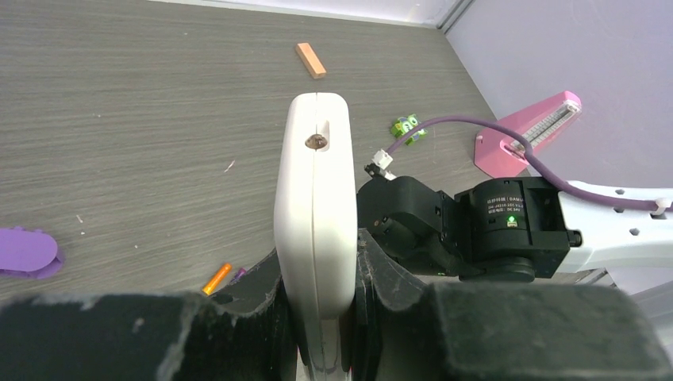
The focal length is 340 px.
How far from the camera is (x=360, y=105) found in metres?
0.665

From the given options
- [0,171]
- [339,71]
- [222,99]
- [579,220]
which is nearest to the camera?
[579,220]

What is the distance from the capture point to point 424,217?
267 mm

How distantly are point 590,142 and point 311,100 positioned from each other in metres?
0.851

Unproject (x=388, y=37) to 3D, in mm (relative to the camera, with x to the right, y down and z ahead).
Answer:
(124, -366, 813)

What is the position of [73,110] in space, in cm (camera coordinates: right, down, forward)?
(-33.7, -10.3, 43.4)

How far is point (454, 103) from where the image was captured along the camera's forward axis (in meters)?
0.802

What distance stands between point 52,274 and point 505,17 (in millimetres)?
997

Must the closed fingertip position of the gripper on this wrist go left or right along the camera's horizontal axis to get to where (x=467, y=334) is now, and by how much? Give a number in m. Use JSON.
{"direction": "right", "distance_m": 0.017}

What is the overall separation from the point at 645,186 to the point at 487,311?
86.9cm

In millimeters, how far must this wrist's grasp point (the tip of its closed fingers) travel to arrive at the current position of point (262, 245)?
329

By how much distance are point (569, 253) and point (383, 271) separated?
0.222m

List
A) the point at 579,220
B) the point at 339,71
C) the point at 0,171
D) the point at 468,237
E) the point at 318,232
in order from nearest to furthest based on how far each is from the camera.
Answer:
the point at 318,232
the point at 579,220
the point at 468,237
the point at 0,171
the point at 339,71

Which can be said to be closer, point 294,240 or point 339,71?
point 294,240

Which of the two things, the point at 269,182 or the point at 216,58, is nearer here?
the point at 269,182

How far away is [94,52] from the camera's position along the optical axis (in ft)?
1.582

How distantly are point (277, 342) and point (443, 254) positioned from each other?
9.26 inches

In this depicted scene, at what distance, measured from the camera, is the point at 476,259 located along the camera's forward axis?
275 mm

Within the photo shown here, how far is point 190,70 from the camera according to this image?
1.762 feet

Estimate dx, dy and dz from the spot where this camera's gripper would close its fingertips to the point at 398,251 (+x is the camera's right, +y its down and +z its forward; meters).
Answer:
(0.056, 0.032, 0.141)

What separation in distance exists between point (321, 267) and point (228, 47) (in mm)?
610

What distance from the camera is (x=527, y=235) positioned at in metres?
0.255

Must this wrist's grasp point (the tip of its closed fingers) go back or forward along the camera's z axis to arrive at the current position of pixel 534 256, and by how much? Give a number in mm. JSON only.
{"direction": "forward", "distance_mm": 107}

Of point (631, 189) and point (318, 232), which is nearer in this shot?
point (318, 232)

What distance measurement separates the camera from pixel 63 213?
38.0cm

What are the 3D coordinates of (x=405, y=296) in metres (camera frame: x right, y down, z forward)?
(0.015, 0.023, 0.076)

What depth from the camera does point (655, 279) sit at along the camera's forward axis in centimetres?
68.6
